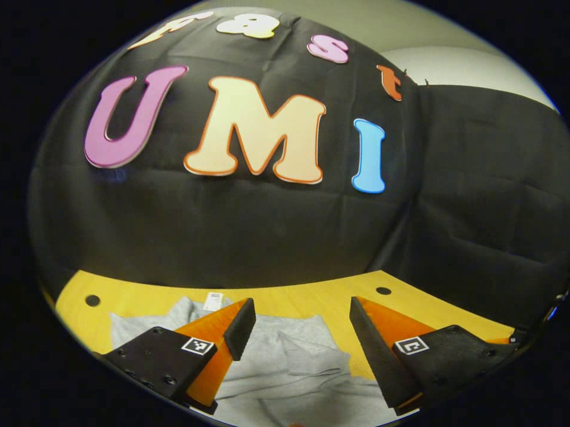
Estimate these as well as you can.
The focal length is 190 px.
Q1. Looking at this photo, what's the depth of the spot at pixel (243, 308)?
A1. Estimated at 11.5cm.

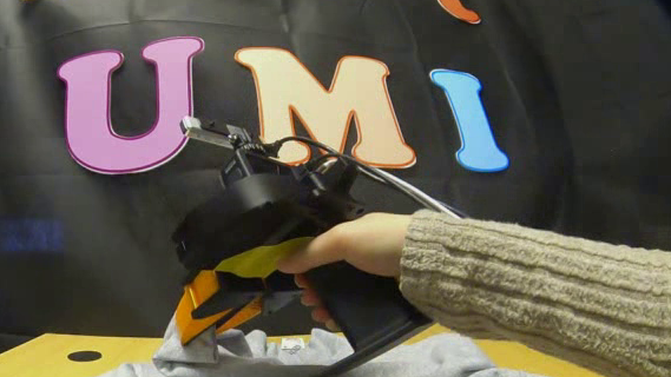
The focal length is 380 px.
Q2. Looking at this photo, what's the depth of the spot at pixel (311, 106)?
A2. Estimated at 69.4cm.

